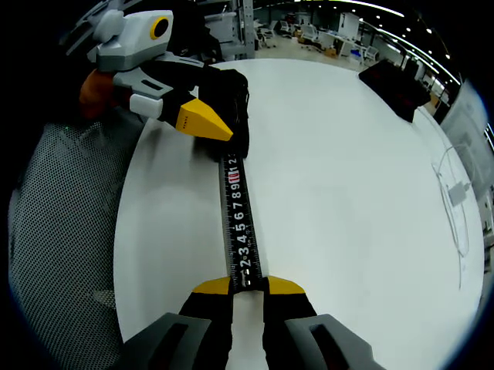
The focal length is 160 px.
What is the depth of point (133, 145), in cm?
21.9
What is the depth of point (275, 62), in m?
0.34
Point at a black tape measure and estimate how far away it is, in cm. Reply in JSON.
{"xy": [241, 244], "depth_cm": 11.5}
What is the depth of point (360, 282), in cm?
11.2
